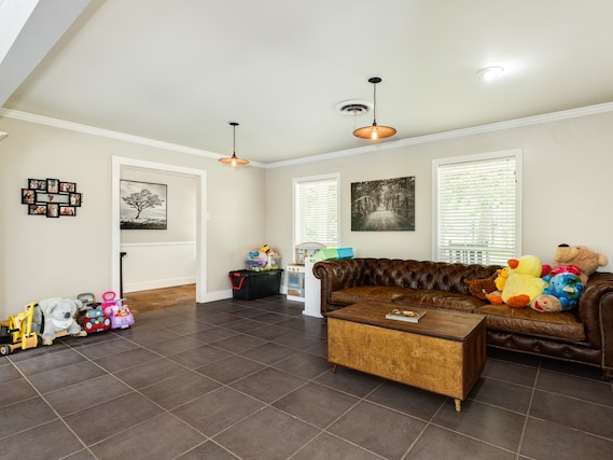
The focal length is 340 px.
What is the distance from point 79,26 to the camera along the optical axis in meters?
2.31

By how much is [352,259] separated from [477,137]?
239 centimetres

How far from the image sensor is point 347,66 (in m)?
2.84

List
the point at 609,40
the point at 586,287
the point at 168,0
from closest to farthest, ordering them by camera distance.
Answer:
the point at 168,0 → the point at 609,40 → the point at 586,287

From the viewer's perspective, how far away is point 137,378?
2.94 meters

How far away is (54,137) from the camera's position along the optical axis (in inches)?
168

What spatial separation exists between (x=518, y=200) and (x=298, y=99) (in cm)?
292

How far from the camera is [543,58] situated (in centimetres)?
269

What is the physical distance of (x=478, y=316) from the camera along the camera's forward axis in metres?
2.89

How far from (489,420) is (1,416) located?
3.30 metres

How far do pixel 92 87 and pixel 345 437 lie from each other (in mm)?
3680

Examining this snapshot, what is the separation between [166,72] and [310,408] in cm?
297

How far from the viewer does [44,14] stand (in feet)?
5.42

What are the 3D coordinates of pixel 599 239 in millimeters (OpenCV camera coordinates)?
(3195, 105, 3666)

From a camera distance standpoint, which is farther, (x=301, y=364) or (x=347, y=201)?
(x=347, y=201)

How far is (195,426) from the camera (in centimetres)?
222

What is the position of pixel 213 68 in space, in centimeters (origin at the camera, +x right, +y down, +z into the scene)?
(-79, -138, 291)

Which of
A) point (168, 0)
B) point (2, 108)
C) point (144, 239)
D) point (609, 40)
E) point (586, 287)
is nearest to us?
point (168, 0)

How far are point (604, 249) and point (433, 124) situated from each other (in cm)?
234

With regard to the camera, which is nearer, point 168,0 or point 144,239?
point 168,0

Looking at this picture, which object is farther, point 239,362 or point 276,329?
point 276,329

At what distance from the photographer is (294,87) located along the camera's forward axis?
129 inches

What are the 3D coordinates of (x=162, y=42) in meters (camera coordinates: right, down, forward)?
(-1.05, -1.37, 2.51)
